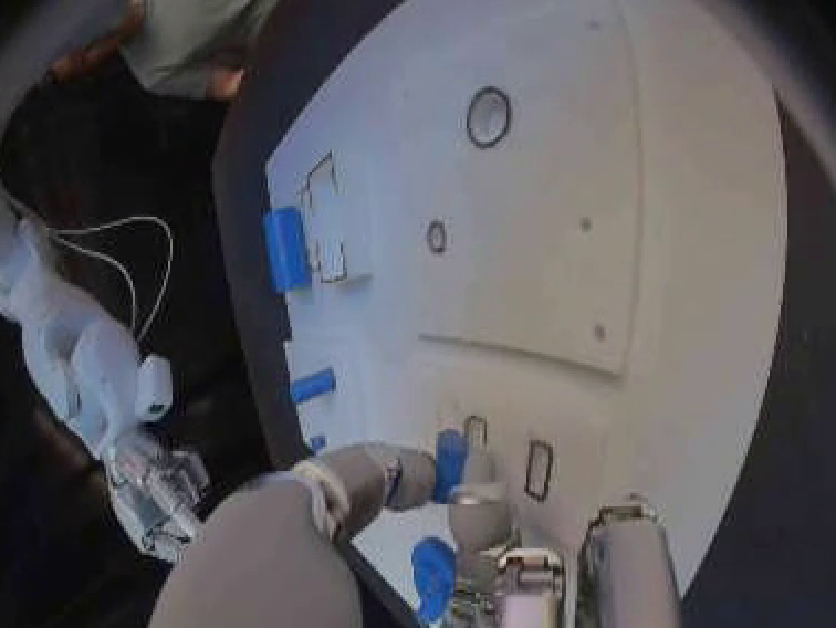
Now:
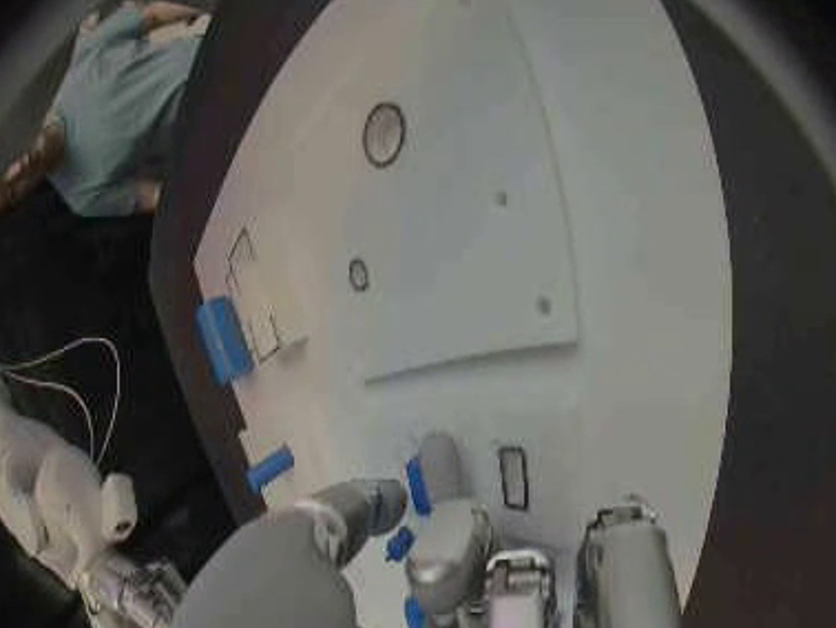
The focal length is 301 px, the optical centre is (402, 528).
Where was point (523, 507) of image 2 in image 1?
[541, 498]
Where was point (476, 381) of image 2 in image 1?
[525, 373]
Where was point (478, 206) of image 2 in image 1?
[562, 220]
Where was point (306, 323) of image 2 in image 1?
[375, 263]
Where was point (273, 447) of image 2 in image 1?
[316, 367]
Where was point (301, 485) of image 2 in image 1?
[341, 412]
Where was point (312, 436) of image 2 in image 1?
[359, 369]
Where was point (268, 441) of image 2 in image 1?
[313, 359]
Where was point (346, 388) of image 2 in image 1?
[401, 335]
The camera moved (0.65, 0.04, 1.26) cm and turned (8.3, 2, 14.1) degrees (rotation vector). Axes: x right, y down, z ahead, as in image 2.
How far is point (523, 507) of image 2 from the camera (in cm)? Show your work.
In image 1: (541, 498)
Lens distortion: too large to triangulate
Depth by eye ≈ 12.0 cm
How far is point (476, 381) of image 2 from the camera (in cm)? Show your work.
In image 1: (525, 373)
Lens distortion: too large to triangulate
Depth by eye ≈ 11.4 cm
